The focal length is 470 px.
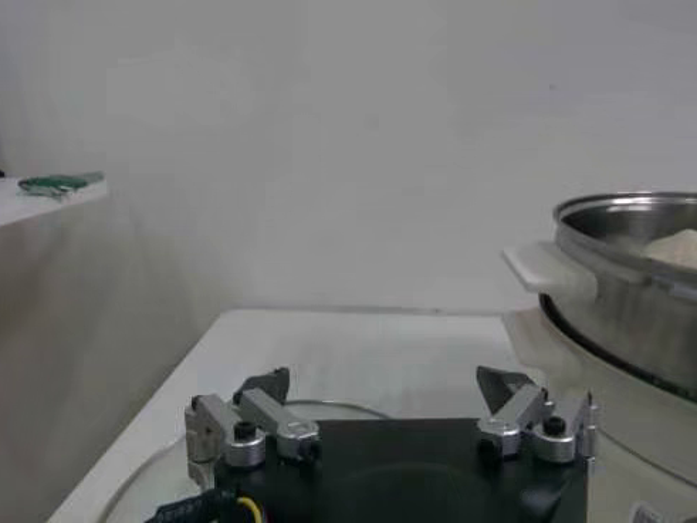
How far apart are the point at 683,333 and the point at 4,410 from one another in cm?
104.4

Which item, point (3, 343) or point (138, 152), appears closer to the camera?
point (138, 152)

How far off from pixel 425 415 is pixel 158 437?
10.35 inches

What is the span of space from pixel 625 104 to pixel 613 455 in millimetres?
480

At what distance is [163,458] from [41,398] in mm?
575

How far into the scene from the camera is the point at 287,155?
66.3 centimetres

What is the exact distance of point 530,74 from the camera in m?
0.59

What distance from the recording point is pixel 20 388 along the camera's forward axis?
840 mm

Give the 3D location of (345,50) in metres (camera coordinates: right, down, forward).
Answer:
(-0.003, -0.276, 0.612)

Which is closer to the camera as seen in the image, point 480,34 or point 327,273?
point 480,34

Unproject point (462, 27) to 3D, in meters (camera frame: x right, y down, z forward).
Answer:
(0.144, -0.295, 0.587)

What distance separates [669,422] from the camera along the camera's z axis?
258 mm

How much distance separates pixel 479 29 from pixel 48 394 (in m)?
0.91

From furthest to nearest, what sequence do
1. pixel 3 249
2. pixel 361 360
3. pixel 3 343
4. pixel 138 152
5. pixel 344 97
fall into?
pixel 3 343, pixel 3 249, pixel 138 152, pixel 344 97, pixel 361 360

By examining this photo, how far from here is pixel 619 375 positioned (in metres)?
0.28

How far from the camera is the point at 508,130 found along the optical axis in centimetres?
61.8

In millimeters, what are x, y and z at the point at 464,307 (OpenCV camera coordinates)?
(177, 70, 703)

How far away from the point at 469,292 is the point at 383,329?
14.4cm

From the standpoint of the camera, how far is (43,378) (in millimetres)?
828

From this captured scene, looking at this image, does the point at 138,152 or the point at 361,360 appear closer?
the point at 361,360

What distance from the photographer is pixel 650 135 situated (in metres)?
0.60

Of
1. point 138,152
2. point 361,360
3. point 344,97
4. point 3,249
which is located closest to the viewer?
point 361,360

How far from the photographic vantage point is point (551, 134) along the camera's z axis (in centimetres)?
61.4
